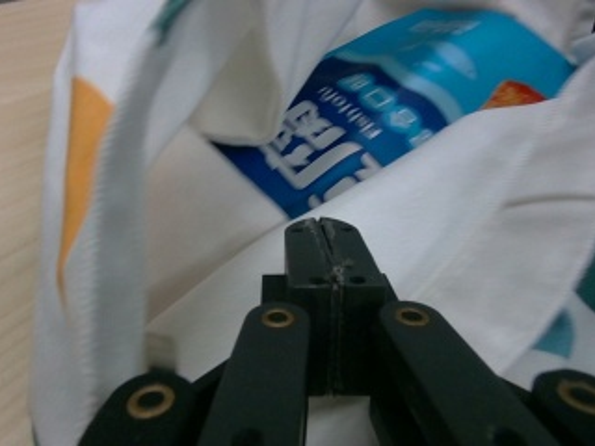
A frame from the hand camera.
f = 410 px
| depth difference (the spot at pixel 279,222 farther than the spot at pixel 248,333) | 10.3 cm |
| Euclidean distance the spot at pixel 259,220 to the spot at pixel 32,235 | 13.4 cm |
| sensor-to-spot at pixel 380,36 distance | 23.1 cm |
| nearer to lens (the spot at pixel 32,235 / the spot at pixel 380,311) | the spot at pixel 380,311 |
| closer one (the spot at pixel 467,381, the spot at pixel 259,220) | the spot at pixel 467,381 |
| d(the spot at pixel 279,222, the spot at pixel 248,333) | 10.4 cm |
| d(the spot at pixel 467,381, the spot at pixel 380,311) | 2.1 cm |
